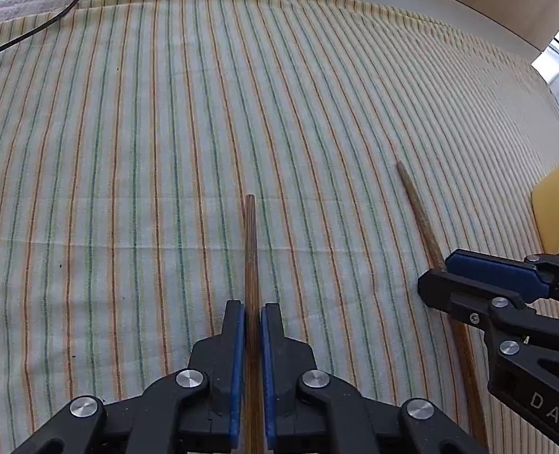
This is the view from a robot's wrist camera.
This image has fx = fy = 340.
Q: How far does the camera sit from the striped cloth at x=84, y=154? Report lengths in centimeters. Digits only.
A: 13.4
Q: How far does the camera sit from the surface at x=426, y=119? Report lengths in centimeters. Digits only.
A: 21.3
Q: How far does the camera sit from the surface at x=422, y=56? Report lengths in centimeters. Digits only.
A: 25.5
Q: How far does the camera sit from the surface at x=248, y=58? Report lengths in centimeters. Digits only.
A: 18.7
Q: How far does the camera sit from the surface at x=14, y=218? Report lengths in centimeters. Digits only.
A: 11.2
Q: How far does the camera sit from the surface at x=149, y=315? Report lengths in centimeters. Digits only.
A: 11.7
